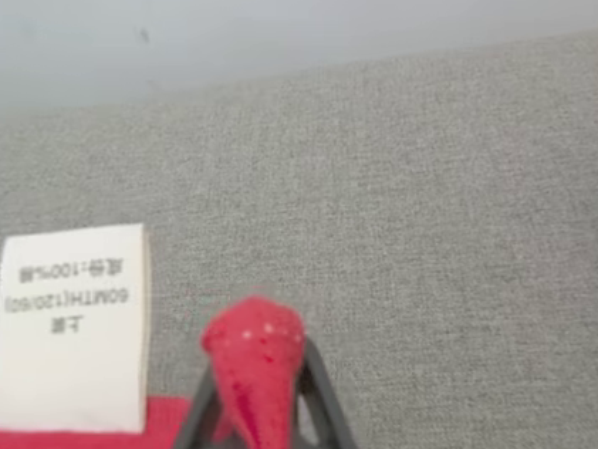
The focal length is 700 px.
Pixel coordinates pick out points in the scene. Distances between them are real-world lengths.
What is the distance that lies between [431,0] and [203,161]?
13.43 inches

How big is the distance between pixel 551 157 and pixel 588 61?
0.06 metres

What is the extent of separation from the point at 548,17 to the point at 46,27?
399 millimetres

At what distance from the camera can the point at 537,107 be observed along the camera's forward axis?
0.26m

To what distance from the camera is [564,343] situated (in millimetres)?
187

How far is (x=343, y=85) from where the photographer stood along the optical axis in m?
0.30

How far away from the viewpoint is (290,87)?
0.31 meters

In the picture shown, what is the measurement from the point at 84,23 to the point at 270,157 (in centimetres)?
35.5

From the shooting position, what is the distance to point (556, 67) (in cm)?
28.1

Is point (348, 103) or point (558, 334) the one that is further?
point (348, 103)

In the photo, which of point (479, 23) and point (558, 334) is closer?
point (558, 334)

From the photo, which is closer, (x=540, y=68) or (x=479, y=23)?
(x=540, y=68)

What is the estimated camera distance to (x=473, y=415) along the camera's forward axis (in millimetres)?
175

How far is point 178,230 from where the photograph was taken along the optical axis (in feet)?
0.80

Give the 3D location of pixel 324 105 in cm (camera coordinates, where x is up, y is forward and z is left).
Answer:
(4.8, 29.0, -1.0)

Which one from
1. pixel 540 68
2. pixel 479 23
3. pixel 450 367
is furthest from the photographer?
pixel 479 23

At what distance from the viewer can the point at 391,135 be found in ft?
0.88

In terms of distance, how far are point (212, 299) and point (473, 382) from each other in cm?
8.2

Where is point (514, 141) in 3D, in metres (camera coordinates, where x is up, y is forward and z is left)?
(0.029, 0.251, -0.076)

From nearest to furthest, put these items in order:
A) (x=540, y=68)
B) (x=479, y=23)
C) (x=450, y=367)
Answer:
(x=450, y=367) → (x=540, y=68) → (x=479, y=23)

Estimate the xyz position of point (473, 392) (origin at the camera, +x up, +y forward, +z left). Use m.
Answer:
(-0.044, 0.180, -0.045)

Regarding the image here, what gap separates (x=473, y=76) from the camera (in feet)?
0.94

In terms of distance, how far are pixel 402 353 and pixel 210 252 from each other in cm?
7.5
